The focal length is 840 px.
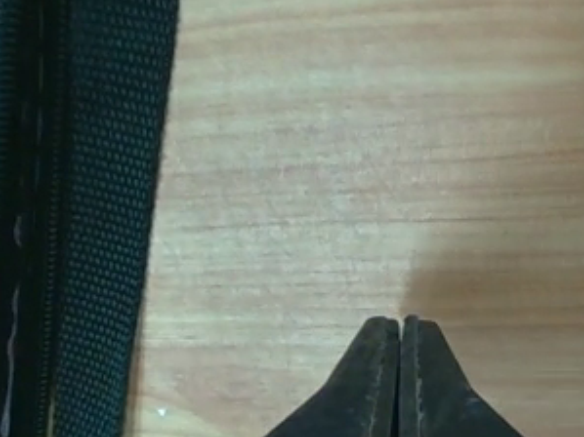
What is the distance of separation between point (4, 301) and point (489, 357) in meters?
0.099

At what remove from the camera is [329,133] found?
6.06 inches

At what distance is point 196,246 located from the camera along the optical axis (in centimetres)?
17.0

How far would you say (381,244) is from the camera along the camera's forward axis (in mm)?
156

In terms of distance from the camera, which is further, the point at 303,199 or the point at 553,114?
the point at 303,199

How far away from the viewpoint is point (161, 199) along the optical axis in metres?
0.170

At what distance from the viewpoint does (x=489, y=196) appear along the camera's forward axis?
0.480ft

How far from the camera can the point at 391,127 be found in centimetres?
14.9

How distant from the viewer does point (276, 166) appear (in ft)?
0.523

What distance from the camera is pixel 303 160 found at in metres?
0.157

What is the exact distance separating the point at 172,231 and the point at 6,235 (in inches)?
1.30

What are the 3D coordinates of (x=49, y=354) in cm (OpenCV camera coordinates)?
(-5.1, 2.9, 18.7)

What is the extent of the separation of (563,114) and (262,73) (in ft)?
0.179

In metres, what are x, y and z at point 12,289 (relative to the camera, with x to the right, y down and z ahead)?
(-0.056, 0.015, 0.180)

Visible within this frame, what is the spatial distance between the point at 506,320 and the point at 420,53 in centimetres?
5.1

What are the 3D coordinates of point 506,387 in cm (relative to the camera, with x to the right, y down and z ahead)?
(4.1, 3.2, 15.4)

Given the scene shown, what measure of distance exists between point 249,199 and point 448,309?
4.3cm

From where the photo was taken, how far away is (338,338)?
0.540 feet

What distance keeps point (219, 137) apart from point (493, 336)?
0.209ft
